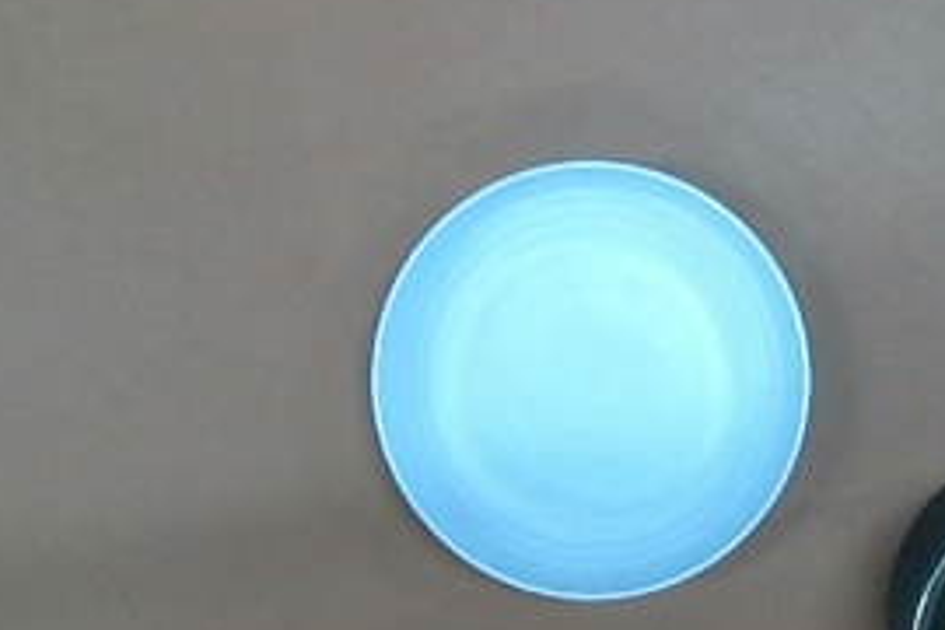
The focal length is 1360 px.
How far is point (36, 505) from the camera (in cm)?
65.2
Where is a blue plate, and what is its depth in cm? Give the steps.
Position in the image: (589, 383)
Endpoints: (372, 381), (810, 381)
Size in pixels = 810 − 372 = 438 px
Actual size ≈ 20.0 cm
Distance = focal length × actual size ÷ size in pixels = 1360 × 20.0 ÷ 438 = 62.1 cm
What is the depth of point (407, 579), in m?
0.66
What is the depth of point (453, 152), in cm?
62.8
